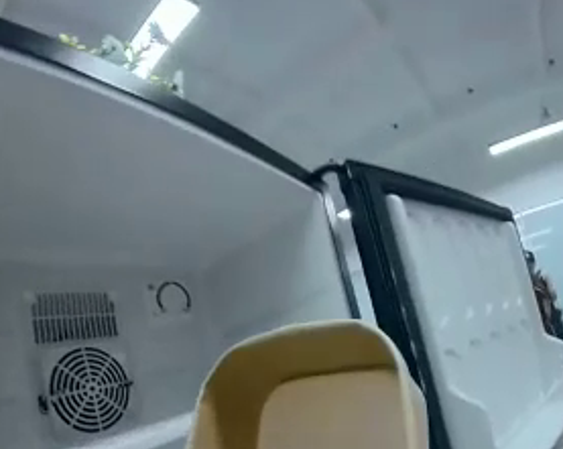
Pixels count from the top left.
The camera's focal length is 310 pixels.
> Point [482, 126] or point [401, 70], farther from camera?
point [482, 126]
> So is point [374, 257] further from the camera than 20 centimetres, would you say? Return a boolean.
true
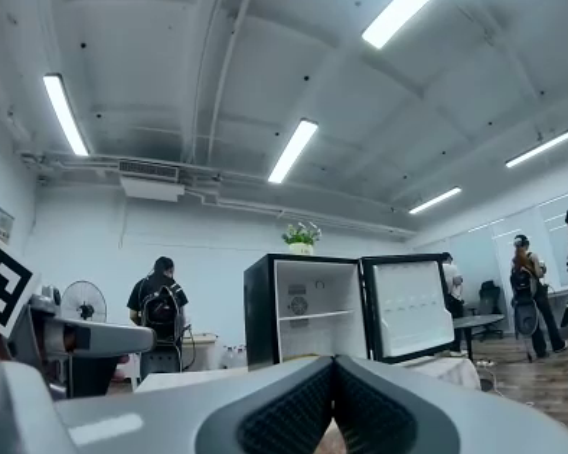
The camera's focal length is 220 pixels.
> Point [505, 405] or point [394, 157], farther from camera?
point [394, 157]
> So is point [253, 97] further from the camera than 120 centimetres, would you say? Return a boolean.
true
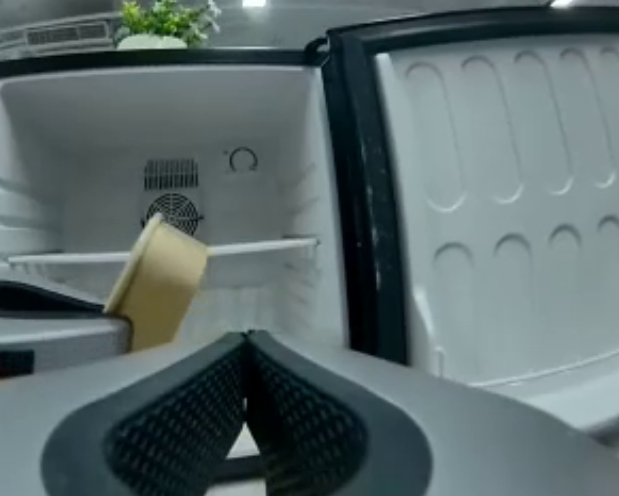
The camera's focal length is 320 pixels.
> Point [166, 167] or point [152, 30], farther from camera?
point [166, 167]
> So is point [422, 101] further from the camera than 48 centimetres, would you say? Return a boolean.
false
